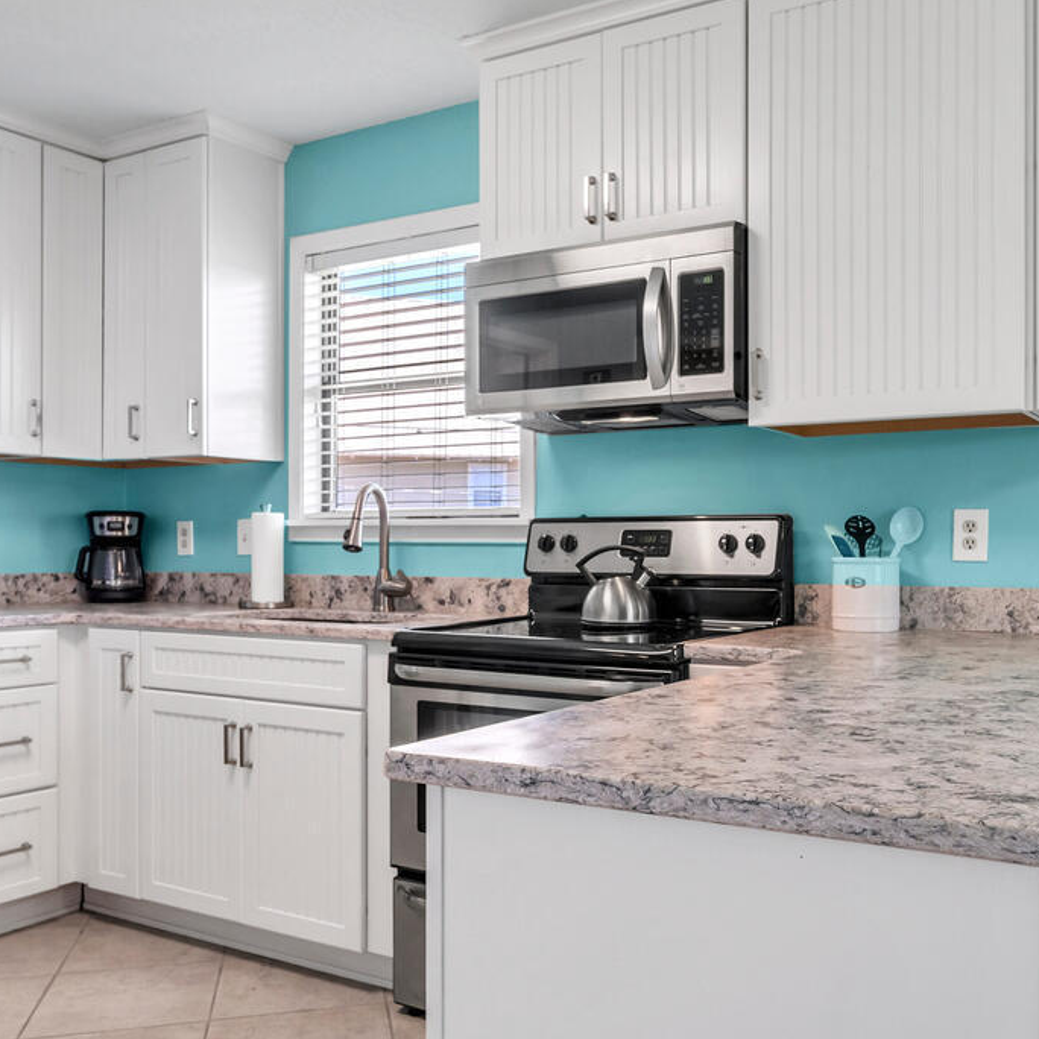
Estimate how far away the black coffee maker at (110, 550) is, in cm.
405.5
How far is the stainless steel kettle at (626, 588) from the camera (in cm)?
277.3
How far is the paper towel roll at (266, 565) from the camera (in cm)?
373.0
